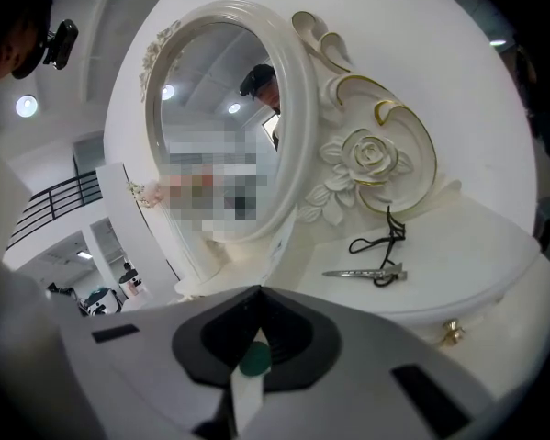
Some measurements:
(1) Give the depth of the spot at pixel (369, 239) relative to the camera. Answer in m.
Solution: 0.16 metres
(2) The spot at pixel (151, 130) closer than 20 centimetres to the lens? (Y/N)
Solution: N
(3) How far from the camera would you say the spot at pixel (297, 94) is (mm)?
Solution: 141 millimetres
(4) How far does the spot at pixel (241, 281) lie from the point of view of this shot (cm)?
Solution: 24 centimetres
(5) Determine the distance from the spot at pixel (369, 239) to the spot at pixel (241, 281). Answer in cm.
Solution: 22 centimetres
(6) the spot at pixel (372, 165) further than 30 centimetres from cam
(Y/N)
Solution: N
